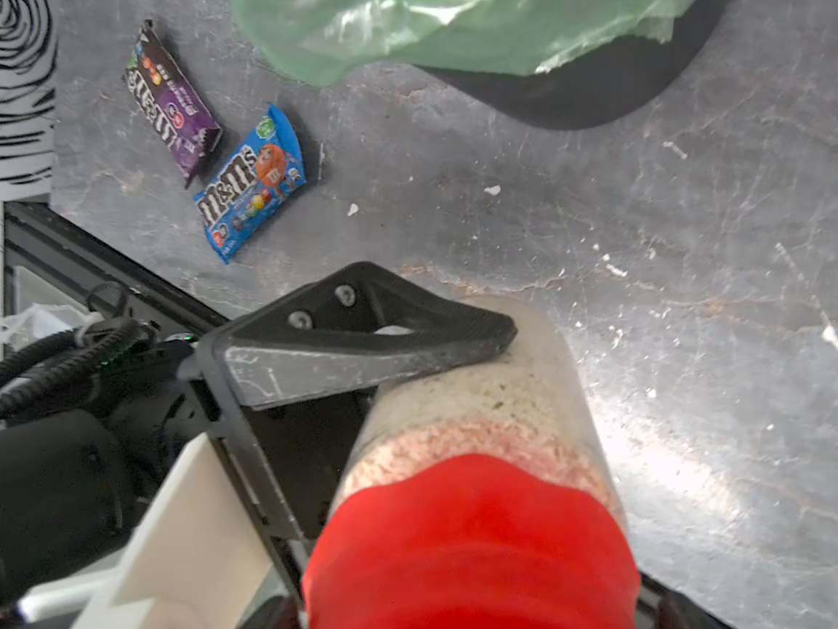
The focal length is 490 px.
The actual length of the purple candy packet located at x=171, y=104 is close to 110 mm.
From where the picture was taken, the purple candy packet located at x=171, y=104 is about 405 mm away.
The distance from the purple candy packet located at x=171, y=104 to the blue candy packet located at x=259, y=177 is 102 mm.
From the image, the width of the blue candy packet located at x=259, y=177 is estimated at 58 mm.
